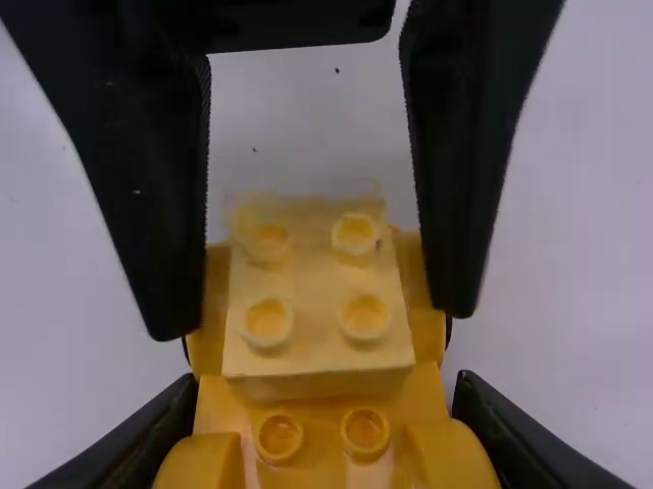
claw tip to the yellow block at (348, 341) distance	29 mm.
